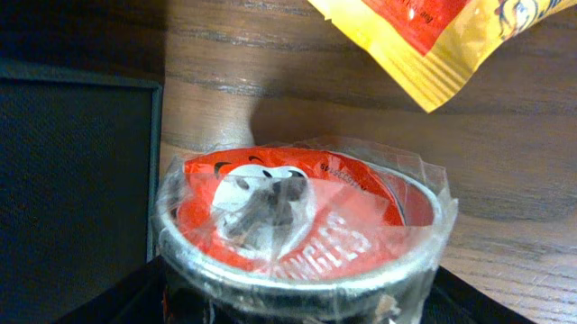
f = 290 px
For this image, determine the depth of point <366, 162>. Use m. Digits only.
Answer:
0.099
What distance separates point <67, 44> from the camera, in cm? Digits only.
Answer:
10.7
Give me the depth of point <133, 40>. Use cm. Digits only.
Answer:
10.4
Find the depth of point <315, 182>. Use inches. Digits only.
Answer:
3.2
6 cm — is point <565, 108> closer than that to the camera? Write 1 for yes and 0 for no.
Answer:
0
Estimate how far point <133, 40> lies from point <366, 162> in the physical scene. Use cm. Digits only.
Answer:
9.3
